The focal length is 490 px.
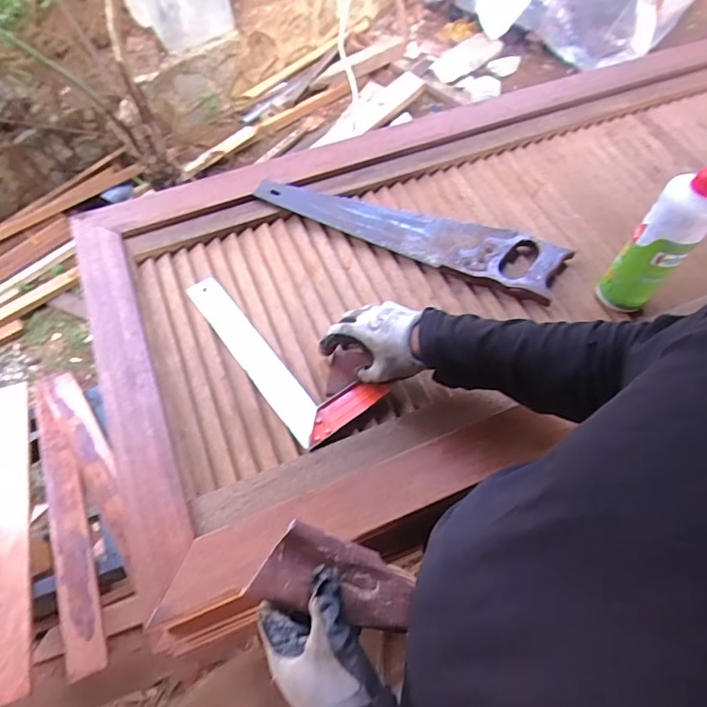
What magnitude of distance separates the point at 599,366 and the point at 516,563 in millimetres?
249

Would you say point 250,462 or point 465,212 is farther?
point 465,212

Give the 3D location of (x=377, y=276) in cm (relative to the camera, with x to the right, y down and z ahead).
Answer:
(3.5, -11.0, 70.1)

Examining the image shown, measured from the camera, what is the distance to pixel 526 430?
56.0 centimetres

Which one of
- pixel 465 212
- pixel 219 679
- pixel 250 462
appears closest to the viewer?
pixel 250 462

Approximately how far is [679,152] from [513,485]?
0.776 m

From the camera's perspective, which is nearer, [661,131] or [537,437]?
[537,437]

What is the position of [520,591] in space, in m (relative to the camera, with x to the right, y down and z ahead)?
(0.091, 0.129, 0.265)

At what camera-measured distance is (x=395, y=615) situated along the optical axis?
41.5 cm

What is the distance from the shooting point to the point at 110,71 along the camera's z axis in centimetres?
212.4

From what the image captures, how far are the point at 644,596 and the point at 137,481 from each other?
1.597ft

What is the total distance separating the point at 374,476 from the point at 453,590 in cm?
21.8

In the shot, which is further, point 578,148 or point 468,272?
point 578,148

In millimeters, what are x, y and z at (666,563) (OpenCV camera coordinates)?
(151, 102, 236)

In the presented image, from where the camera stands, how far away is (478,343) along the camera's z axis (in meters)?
0.495

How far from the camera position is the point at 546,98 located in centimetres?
85.3

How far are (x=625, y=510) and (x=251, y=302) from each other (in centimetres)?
53.8

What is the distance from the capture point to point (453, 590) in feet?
1.089

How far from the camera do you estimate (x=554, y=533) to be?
26.5 centimetres

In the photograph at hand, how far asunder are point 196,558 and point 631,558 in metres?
0.410

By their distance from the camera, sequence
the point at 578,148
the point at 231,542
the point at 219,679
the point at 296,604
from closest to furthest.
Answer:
the point at 296,604 → the point at 231,542 → the point at 578,148 → the point at 219,679

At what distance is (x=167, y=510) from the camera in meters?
0.520

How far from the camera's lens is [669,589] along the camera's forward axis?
0.232 meters
